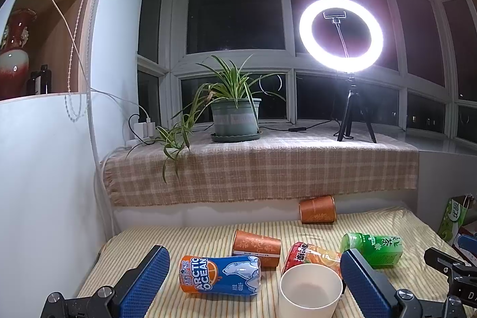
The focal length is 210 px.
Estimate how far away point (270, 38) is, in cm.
98.0
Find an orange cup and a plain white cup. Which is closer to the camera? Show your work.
Orange cup: at (247, 244), depth ≈ 35.3 cm
Plain white cup: at (309, 288), depth ≈ 24.8 cm
Compare the depths: 24.8 < 35.3
Closer to the camera: plain white cup
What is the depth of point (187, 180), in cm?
48.5
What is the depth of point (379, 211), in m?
0.518
